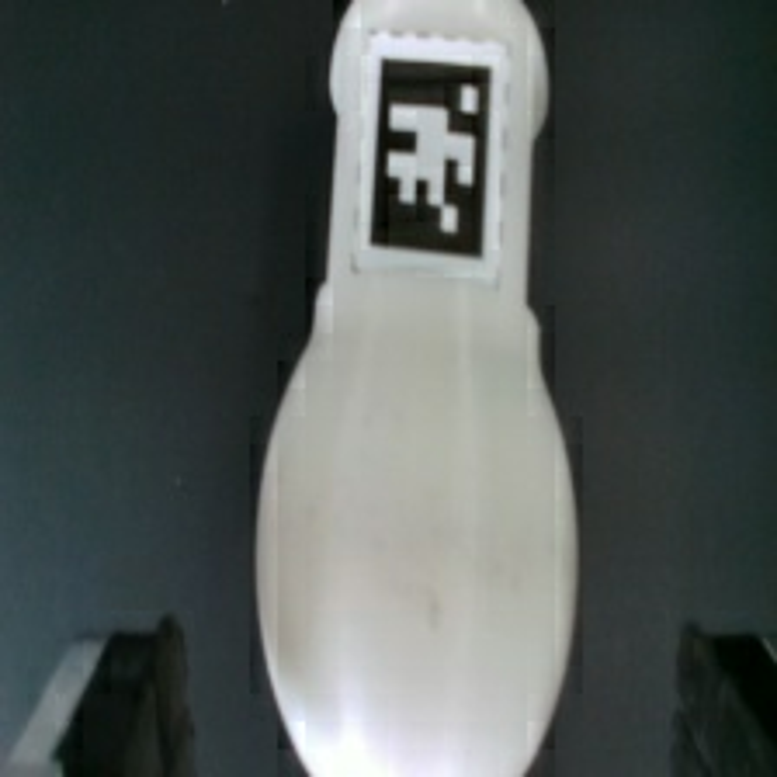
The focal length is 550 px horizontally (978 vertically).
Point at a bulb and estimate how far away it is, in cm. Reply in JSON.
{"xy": [417, 553], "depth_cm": 8.3}
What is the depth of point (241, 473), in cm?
13.7
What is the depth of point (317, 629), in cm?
8.5
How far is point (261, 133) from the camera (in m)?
0.14
